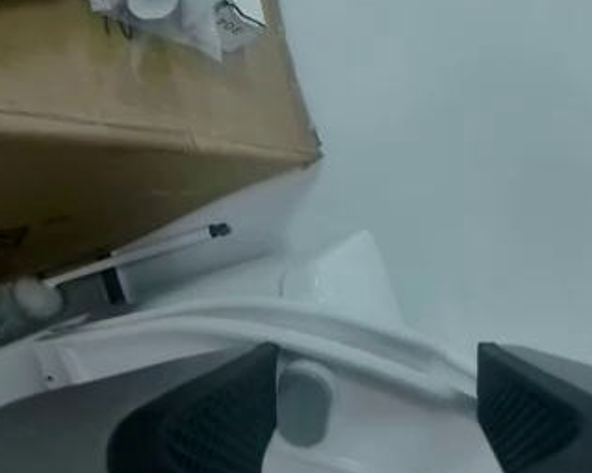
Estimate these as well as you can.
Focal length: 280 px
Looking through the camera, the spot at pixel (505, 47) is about 21.2 cm away.
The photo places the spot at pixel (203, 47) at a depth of 17.7 cm.
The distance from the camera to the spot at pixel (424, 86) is 26.7 cm.
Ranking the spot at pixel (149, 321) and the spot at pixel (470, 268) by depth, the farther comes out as the spot at pixel (470, 268).
